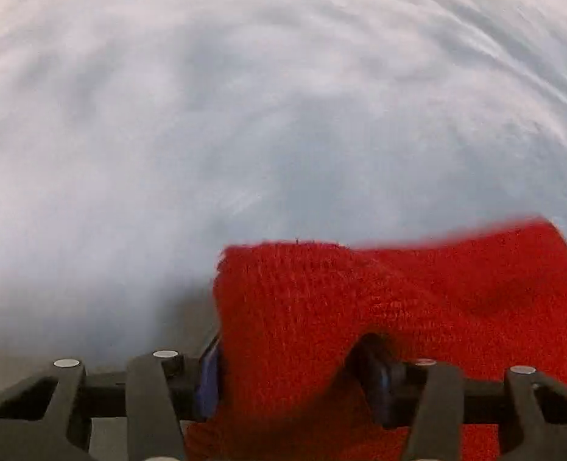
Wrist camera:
Quick sanity check: the surface at (441, 48) more than 74 centimetres out from the camera?
No.
Estimate the camera's range to the surface at (126, 247).
22.7 centimetres.
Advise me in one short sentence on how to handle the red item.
Grip the soft fabric gently by a fold and lift it slowly so it doesn't snag or stretch.
Which lies at a shorter distance from the camera: the pale blue fuzzy blanket at pixel (250, 76) or the surface at (167, 324)?
The surface at (167, 324).
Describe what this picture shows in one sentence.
A black two-fingered gripper is at a piece of red knitted fabric, with a soft, pale grey-blue surface behind it.
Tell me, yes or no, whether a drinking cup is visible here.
No, there's no cup.
